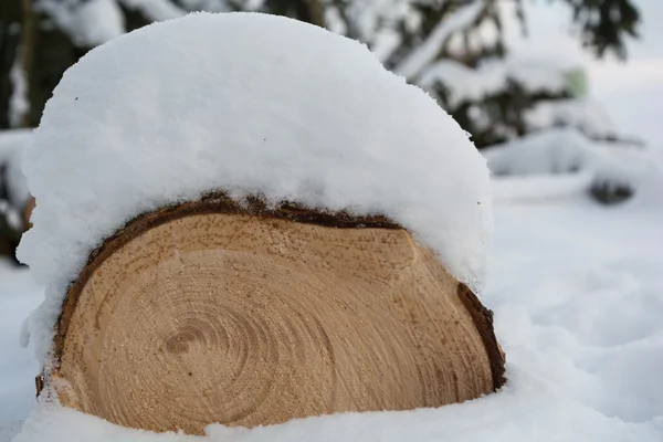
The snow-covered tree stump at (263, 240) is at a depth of 0.784 m.
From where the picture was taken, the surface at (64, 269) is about 0.810 m away.
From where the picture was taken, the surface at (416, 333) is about 0.804 m away.
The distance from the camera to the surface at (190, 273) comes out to 0.789 m.
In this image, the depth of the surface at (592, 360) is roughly 1.018 m.
